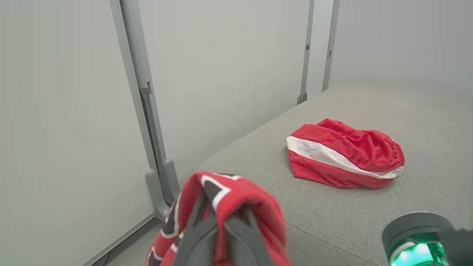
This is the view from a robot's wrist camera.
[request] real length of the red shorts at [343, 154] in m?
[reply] 0.226 meters
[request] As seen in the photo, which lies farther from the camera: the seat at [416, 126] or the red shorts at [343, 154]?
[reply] the seat
